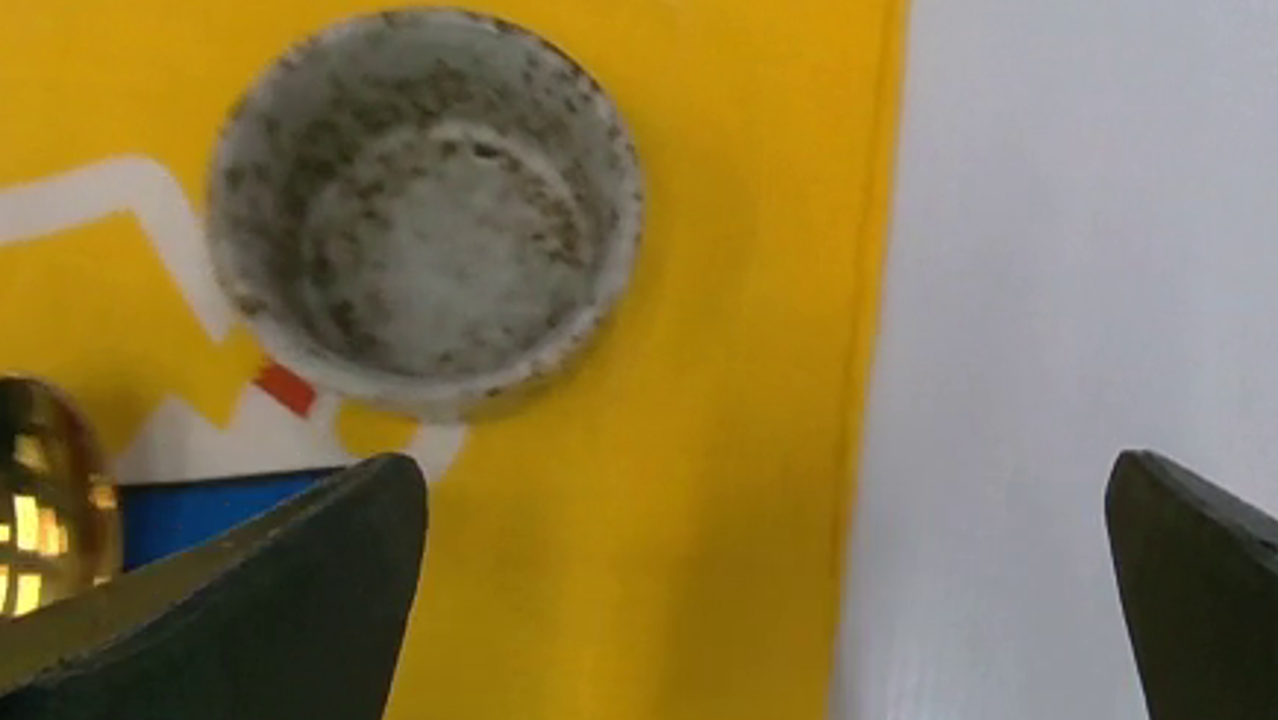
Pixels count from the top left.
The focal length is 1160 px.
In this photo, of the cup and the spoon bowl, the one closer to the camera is the spoon bowl.
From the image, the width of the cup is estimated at 7 cm.
